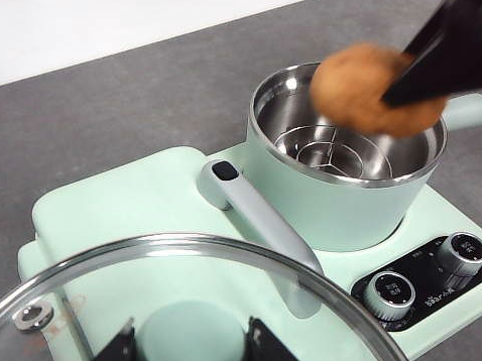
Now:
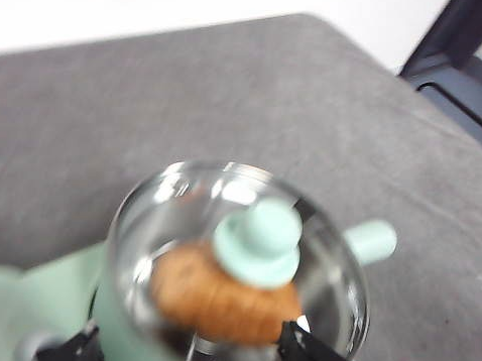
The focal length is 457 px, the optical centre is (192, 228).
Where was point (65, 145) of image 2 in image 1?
[213, 96]
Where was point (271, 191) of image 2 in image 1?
hidden
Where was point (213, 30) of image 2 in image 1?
[327, 0]
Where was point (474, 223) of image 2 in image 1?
out of view
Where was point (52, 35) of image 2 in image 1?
[197, 25]
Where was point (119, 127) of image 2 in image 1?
[253, 80]
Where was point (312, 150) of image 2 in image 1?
hidden
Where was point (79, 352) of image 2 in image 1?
on the gripper
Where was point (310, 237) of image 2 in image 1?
hidden
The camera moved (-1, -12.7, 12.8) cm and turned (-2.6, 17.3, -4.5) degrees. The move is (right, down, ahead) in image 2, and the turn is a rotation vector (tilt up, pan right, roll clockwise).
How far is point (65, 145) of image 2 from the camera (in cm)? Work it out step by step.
In image 1: (213, 96)
Lens distortion: small
Without the rotation = (213, 96) rotated by (2.6, -17.3, 4.5) degrees = (84, 65)
Disparity in y = 65 - 145 = -80 px
Pixels from centre = 65 - 228 = -163 px
Depth = (focal length * move down - pixels from centre * move ahead) / disparity = (457 * (-12.7) - (-163) * 12.8) / (-80) = (-5803.9 - (-2086.4)) / (-80) = -3717.5 / (-80) = 46.5 cm
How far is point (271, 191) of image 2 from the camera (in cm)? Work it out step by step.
In image 1: hidden, so can't triangulate
Depth ≈ 31.6 cm
